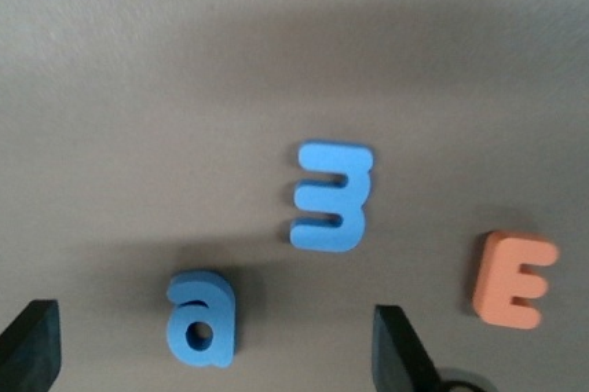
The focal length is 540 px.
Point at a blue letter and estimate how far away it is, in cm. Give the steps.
Position in the image: (201, 295)
Endpoints: (200, 271), (200, 365)
Size in the image = 365 − 271 = 94 px
Real size ≈ 3.4 cm
Depth = focal length × real size / size in the image = 540 × 3.4 / 94 = 19.5 cm
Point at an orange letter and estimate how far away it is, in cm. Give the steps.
Position in the image: (508, 284)
Endpoints: (504, 325), (525, 234)
Size in the image = √((525 − 504)² + (325 − 234)²) = 93 px
Real size ≈ 3.4 cm
Depth = focal length × real size / size in the image = 540 × 3.4 / 93 = 19.7 cm
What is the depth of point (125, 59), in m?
0.180
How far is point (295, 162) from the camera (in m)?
0.185
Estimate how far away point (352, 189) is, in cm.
17.9
